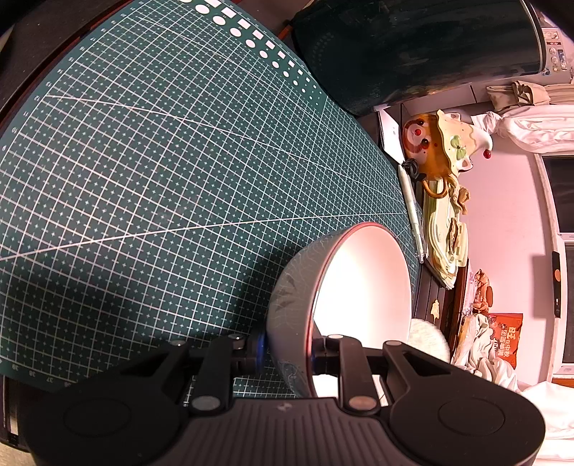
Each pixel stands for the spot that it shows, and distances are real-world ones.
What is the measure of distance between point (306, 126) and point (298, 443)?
0.217m

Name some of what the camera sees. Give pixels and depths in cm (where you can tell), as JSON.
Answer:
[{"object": "pen", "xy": [412, 211], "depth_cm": 30.6}, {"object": "bowl", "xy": [362, 286], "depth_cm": 20.5}, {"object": "green mat", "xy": [172, 172], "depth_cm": 11.8}, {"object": "sponge", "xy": [428, 338]}, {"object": "dark bin", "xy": [412, 50]}]

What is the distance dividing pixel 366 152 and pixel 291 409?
0.852 feet

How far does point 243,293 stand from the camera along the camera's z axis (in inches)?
6.02

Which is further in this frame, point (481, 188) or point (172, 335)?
point (481, 188)

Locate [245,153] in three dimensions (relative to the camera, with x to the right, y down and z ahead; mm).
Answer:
(-45, -85, 150)

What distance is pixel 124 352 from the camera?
102 mm

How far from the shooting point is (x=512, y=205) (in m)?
1.091

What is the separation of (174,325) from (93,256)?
59 millimetres

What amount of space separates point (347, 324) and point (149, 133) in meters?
0.194

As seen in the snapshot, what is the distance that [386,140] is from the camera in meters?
0.279

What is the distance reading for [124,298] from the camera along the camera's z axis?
0.341 feet

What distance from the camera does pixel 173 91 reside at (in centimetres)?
10.9

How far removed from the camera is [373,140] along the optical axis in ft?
0.863

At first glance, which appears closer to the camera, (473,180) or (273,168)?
(273,168)

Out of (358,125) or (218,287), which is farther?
(358,125)

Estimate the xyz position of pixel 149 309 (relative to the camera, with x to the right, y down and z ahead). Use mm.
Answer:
(-85, 14, 113)

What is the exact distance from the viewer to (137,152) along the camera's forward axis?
10.2 cm
